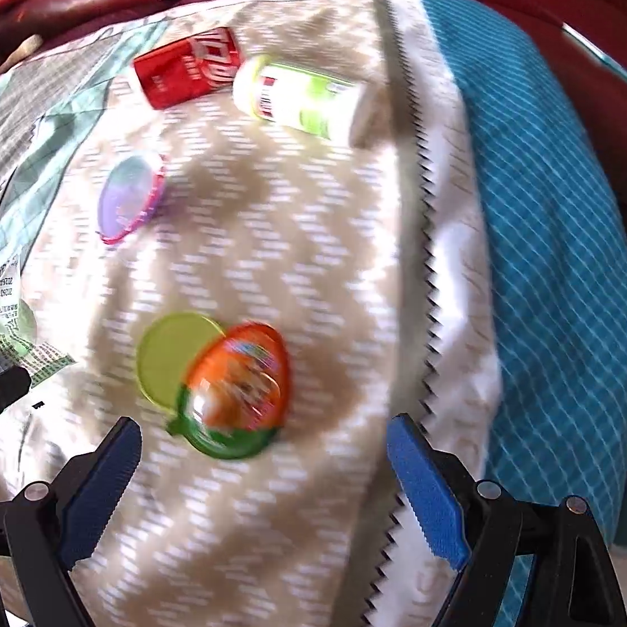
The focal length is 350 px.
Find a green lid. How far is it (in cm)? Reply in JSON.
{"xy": [173, 340], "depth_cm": 18.3}
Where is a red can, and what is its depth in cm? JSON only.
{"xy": [198, 65], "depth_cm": 22.1}
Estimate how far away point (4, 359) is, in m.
0.157
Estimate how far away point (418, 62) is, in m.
0.220
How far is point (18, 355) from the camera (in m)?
0.160
